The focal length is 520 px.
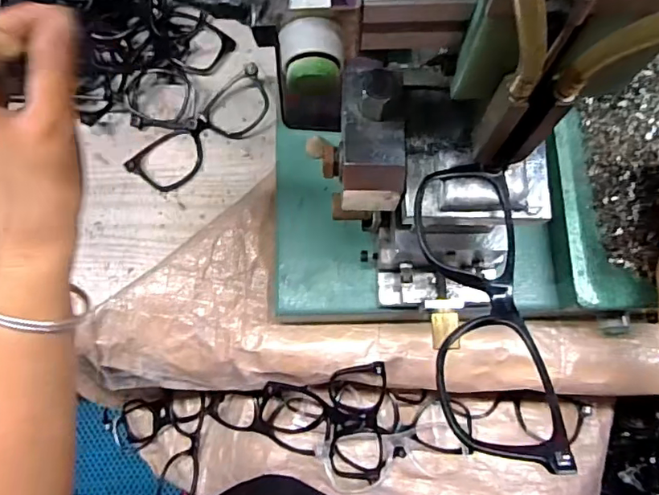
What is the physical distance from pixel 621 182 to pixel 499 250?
0.111 meters

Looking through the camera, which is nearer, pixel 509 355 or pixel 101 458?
pixel 509 355

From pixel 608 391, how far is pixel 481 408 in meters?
0.133

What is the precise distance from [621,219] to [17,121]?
1.240 feet

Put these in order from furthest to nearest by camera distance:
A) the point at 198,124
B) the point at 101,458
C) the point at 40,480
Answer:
the point at 101,458 > the point at 198,124 > the point at 40,480

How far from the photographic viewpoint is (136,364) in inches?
17.08

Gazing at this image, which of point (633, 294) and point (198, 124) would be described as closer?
point (633, 294)

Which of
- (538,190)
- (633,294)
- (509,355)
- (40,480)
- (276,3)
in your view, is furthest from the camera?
(509,355)

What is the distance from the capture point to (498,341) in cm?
40.9

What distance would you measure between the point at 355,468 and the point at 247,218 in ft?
0.815

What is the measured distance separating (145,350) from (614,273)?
1.178ft

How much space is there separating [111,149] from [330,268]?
9.13 inches

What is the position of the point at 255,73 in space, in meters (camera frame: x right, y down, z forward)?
(-0.065, -0.154, 0.459)

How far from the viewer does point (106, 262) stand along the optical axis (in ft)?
1.451

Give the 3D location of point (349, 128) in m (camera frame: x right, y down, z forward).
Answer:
(0.010, -0.060, 0.260)

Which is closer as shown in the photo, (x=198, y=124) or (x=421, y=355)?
(x=421, y=355)

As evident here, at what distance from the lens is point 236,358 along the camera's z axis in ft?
1.373

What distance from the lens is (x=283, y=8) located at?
18.3cm

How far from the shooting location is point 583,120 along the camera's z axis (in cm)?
39.5

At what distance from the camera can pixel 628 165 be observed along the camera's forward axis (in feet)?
1.242

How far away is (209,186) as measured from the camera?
0.457 meters

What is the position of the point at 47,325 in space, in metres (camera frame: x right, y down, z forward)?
(-0.152, 0.042, 0.280)

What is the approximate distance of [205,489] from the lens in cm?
51.0
